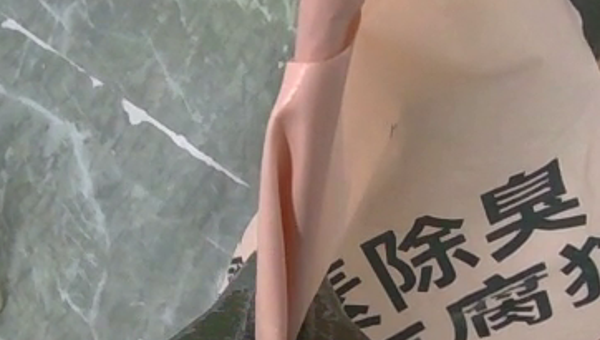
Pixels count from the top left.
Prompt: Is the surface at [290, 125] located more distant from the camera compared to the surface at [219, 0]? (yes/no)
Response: No

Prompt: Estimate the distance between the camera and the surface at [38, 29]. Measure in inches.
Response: 18.5

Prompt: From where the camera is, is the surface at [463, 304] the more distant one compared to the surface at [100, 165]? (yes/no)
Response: No

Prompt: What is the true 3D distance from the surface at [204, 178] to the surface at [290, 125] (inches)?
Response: 12.7

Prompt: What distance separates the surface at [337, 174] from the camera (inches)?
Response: 4.0

